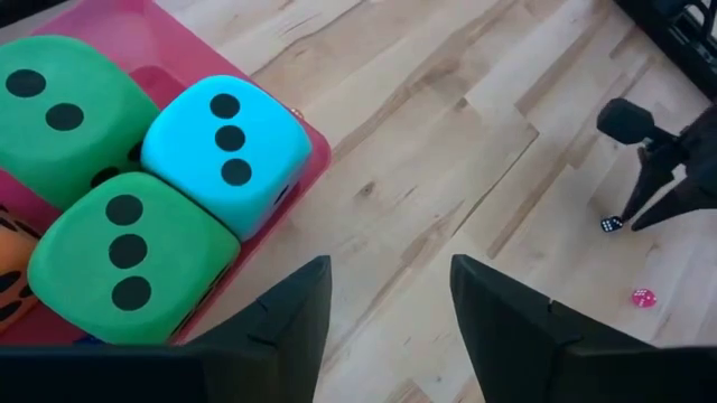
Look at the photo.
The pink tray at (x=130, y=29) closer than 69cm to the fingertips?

yes

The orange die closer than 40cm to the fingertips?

yes

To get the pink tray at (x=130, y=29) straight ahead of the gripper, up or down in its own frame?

up

